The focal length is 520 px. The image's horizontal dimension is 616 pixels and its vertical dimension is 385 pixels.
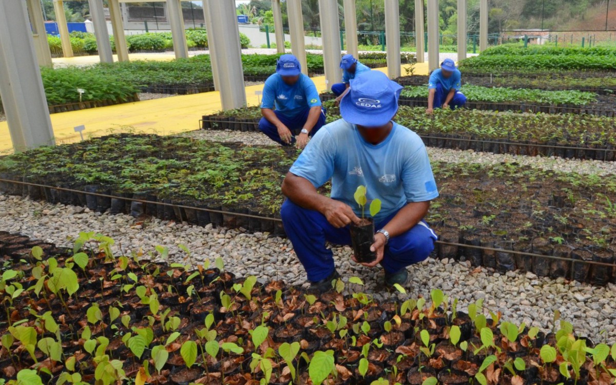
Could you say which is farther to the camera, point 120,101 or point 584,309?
point 120,101

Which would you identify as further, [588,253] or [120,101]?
[120,101]

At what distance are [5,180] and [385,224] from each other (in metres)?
4.46

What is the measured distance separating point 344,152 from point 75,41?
31472 millimetres

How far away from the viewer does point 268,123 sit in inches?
236

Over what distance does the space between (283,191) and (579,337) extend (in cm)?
156

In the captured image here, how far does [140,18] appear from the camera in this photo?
4512cm

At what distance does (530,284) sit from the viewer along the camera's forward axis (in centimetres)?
318

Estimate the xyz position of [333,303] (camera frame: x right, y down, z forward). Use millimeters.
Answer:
(135, 579, 2717)

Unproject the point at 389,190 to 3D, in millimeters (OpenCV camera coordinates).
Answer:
(443, -13, 2840)

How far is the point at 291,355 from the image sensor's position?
77.7 inches

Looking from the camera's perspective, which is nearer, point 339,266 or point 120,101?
point 339,266

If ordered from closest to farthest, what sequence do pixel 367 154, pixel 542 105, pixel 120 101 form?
pixel 367 154 < pixel 542 105 < pixel 120 101

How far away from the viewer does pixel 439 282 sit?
3.20m

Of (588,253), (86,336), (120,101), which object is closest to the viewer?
(86,336)

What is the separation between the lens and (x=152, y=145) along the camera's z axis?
6609 mm

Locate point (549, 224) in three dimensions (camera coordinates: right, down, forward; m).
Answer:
(1.73, 0.23, 3.74)

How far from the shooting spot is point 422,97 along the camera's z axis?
984 cm

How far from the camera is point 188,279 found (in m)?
2.85

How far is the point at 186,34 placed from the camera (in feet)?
115

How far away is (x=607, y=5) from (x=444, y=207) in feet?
77.2

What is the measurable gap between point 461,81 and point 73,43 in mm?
24821

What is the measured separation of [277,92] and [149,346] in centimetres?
379
